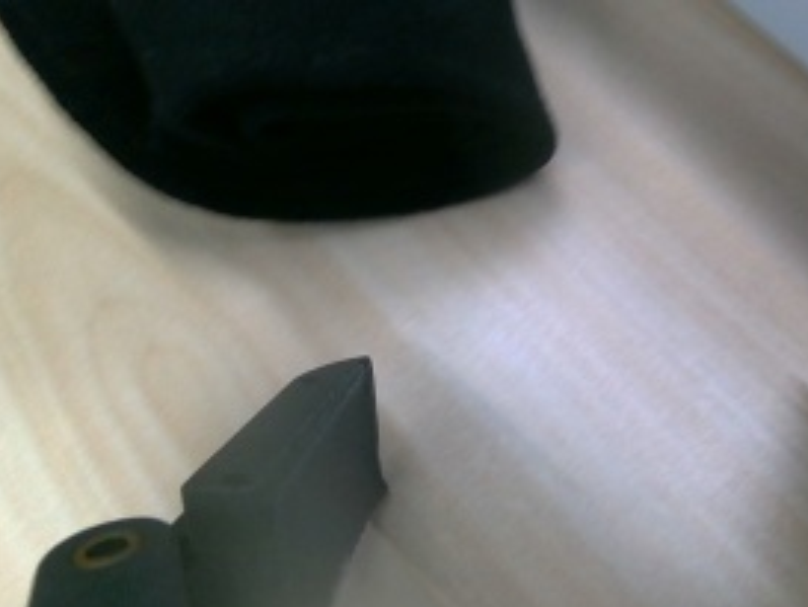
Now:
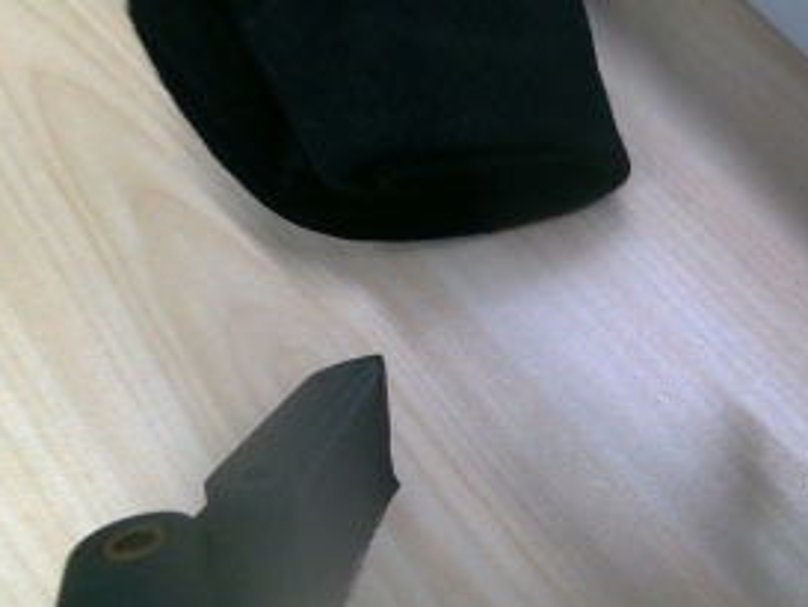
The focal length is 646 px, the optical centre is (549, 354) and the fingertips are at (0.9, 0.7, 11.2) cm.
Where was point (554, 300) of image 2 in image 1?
[474, 292]
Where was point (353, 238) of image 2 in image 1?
[240, 215]
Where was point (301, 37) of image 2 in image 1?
out of view
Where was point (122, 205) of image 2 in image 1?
out of view
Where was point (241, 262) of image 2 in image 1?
[113, 248]
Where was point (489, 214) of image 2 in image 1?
[398, 191]
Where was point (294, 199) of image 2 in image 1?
[168, 167]
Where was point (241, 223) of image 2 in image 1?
[117, 205]
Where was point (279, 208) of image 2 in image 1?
[153, 179]
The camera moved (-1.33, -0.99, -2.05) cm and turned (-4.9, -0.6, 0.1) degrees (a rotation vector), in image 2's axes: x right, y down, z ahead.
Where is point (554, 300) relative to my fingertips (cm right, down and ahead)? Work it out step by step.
Match in image 1: (474, 292)
Lens distortion: small
Corrected for the turn = (474, 292) rotated by (4.9, 0.6, -0.1) degrees = (480, 236)
Disparity in x = 480 - 554 = -74 px
Pixels from centre = 480 - 549 = -69 px
Depth = (focal length * move right - pixels from centre * move ahead) / disparity = (646 * (-1.33) - (-69) * (-2.05)) / (-74) = (-859.18 - 141.45) / (-74) = -1000.63 / (-74) = 13.5 cm
Right of the camera = (x - centre x) * depth / focal length = (554 - 549) * 13.5 / 646 = 0.1 cm
Down from the camera = (y - centre y) * depth / focal length = (300 - 354) * 13.5 / 646 = -1.1 cm
Offset = (right, down, depth) - fingertips = (0.1, -1.1, 13.5) - (0.9, 0.7, 11.2) = (-0.8, -1.8, 2.3) cm
Would the fingertips close on that exact spot? no
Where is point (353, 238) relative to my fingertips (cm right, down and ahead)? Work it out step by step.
Match in image 1: (240, 215)
Lens distortion: small
Corrected for the turn = (240, 215) rotated by (4.9, 0.6, -0.1) degrees = (241, 157)
Disparity in x = 241 - 353 = -112 px
Pixels from centre = 241 - 549 = -308 px
Depth = (focal length * move right - pixels from centre * move ahead) / disparity = (646 * (-1.33) - (-308) * (-2.05)) / (-112) = (-859.18 - 631.4) / (-112) = -1490.58 / (-112) = 13.3 cm
Right of the camera = (x - centre x) * depth / focal length = (353 - 549) * 13.3 / 646 = -4.0 cm
Down from the camera = (y - centre y) * depth / focal length = (238 - 354) * 13.3 / 646 = -2.4 cm
Offset = (right, down, depth) - fingertips = (-4.0, -2.4, 13.3) - (0.9, 0.7, 11.2) = (-4.9, -3.1, 2.1) cm
Would the fingertips close on that exact spot? no
